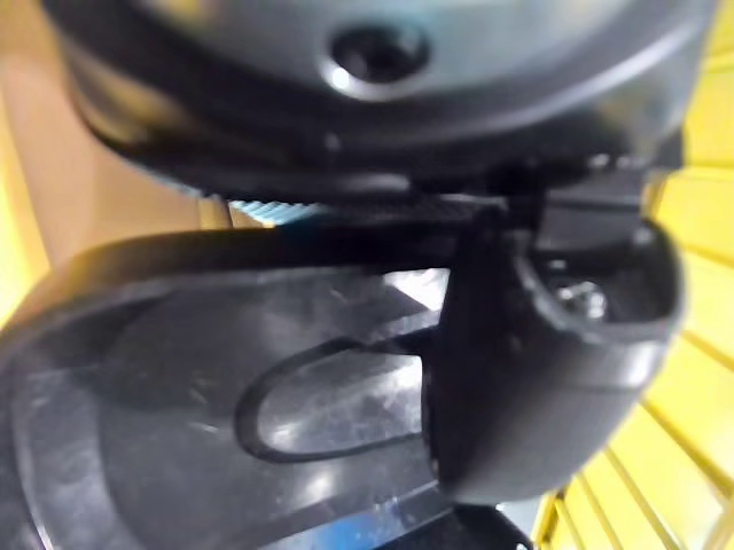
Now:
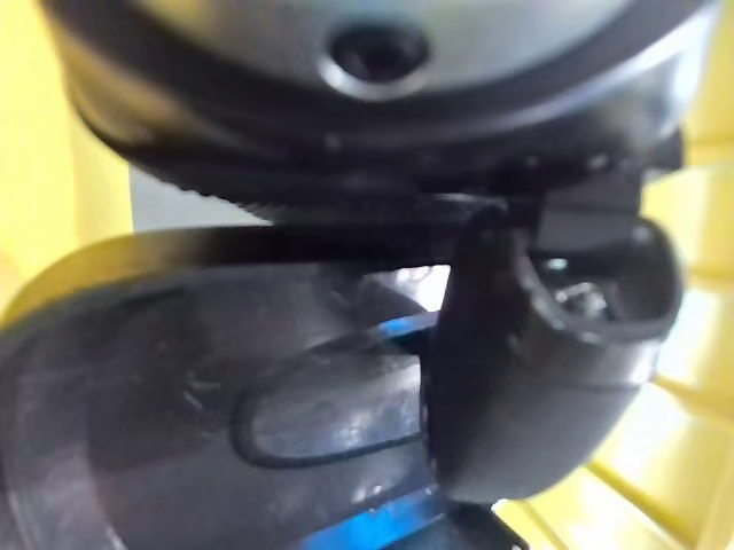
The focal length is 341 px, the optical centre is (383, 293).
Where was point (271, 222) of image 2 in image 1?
on the gripper
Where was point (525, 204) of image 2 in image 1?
on the gripper
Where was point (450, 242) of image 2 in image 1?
on the gripper
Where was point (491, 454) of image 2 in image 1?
on the gripper
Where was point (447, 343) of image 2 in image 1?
on the gripper
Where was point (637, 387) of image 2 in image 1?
on the gripper
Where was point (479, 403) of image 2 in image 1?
on the gripper
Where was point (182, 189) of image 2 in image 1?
on the gripper
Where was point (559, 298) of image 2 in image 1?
moved
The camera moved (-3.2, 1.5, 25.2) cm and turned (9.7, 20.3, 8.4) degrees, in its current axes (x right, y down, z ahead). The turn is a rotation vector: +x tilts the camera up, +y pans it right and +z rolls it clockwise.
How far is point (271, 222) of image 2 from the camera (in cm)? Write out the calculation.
Match in image 1: it moves with the camera, so can't triangulate
Depth ≈ 7.2 cm
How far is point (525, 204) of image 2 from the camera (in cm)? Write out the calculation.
Match in image 1: it moves with the camera, so can't triangulate
Depth ≈ 5.2 cm
